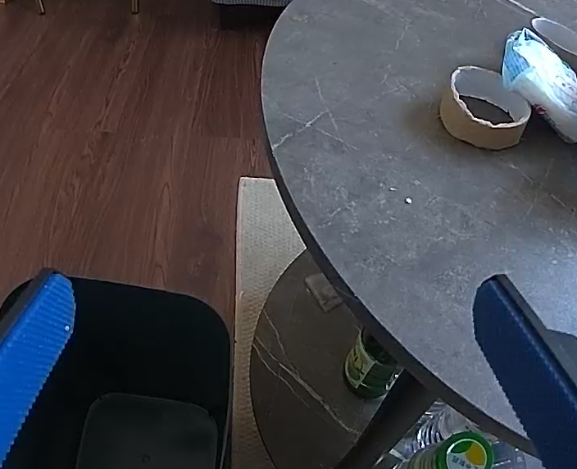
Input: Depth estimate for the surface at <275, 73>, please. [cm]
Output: The surface at <275, 73> has a depth from the camera of 27.3 centimeters.
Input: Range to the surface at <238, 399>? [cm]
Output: The surface at <238, 399> lies at roughly 67.2 centimeters from the camera.
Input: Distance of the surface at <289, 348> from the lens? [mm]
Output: The camera is separated from the surface at <289, 348> by 590 millimeters.
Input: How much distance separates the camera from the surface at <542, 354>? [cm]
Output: The distance between the lens and the surface at <542, 354> is 8.5 centimeters.
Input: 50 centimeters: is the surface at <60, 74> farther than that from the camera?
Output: yes
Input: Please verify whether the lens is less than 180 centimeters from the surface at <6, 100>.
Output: yes
